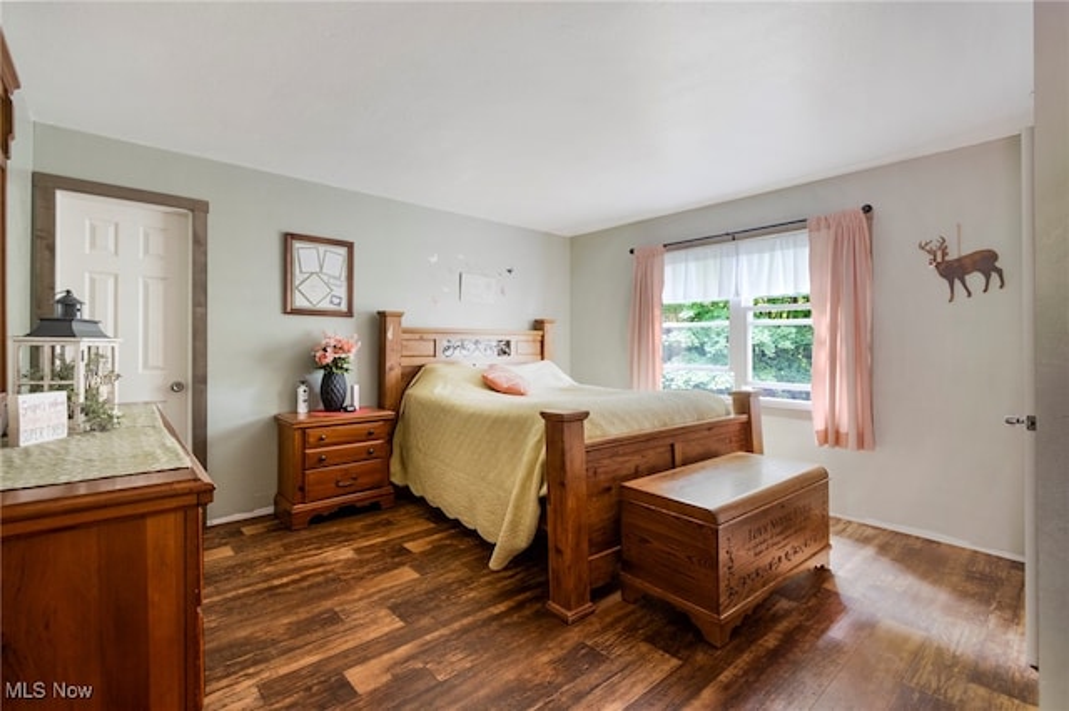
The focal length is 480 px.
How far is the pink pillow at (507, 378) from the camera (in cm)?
377.3
